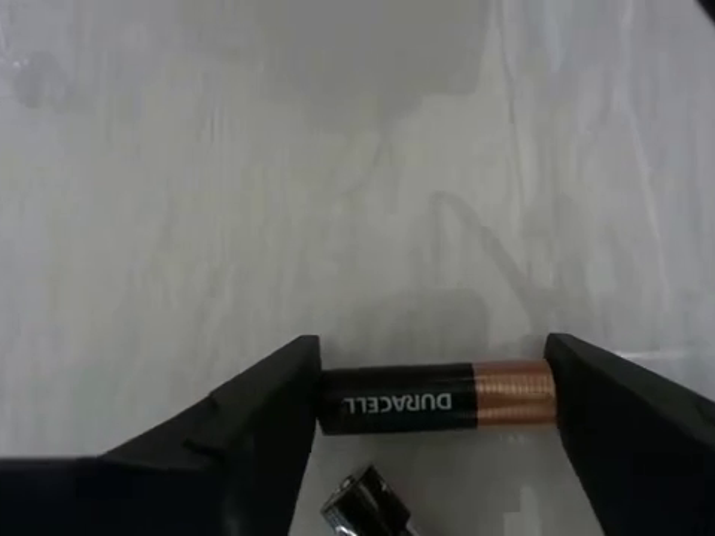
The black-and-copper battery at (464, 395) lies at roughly 9.5 cm from the camera.
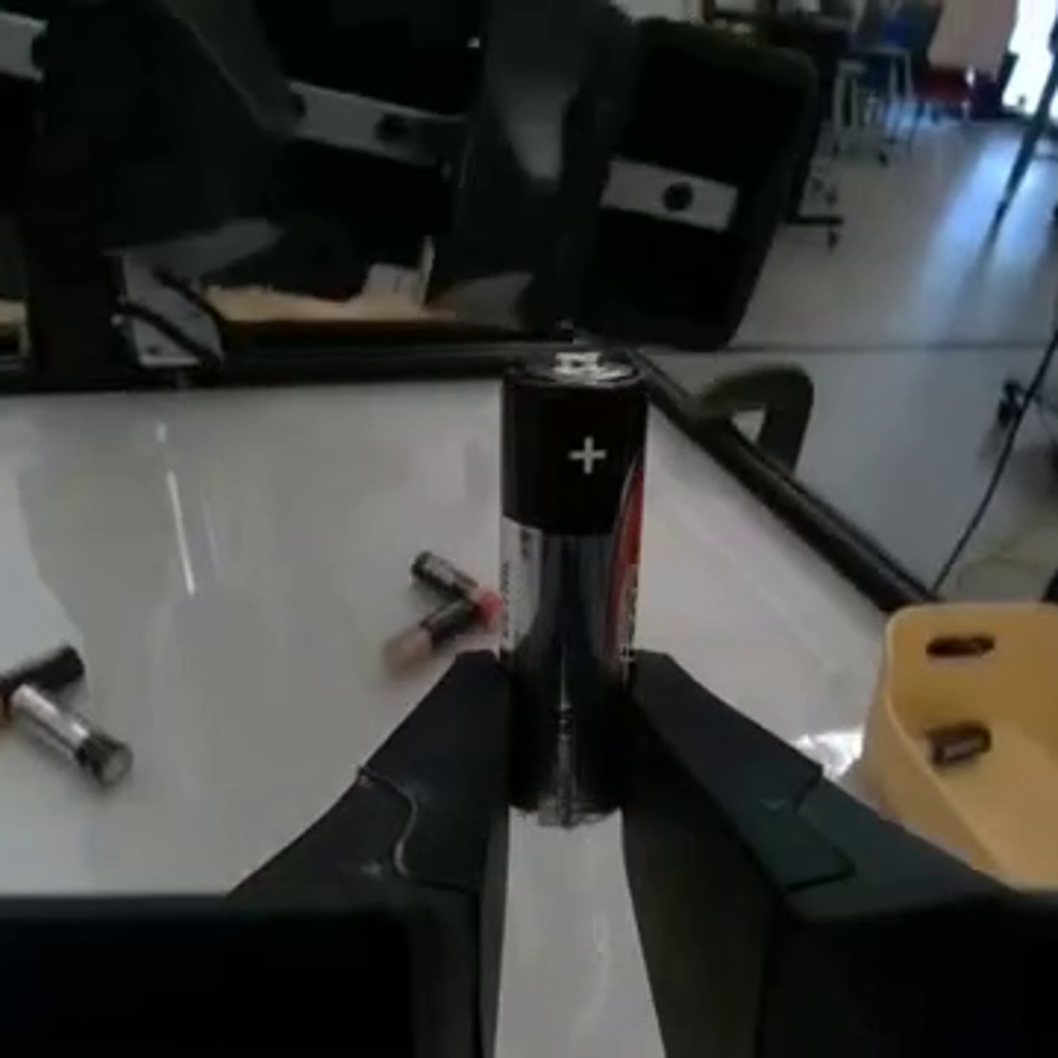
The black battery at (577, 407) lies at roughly 8.6 cm from the camera.
